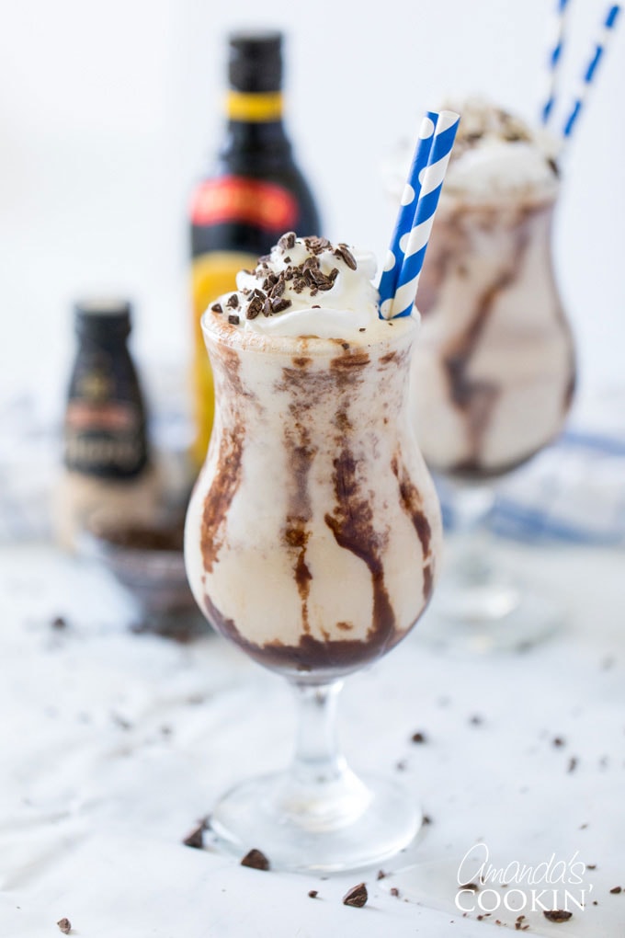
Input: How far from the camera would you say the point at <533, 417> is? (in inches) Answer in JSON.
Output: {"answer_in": 34.4}
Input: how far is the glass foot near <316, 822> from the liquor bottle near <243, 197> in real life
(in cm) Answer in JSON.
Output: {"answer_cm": 33.7}
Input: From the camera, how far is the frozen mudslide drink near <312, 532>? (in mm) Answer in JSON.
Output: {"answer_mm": 696}
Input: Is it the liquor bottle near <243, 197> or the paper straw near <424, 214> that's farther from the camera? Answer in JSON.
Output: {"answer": "liquor bottle"}
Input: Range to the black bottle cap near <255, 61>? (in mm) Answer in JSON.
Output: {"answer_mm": 944}
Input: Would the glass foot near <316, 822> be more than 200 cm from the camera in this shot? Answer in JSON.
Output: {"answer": false}
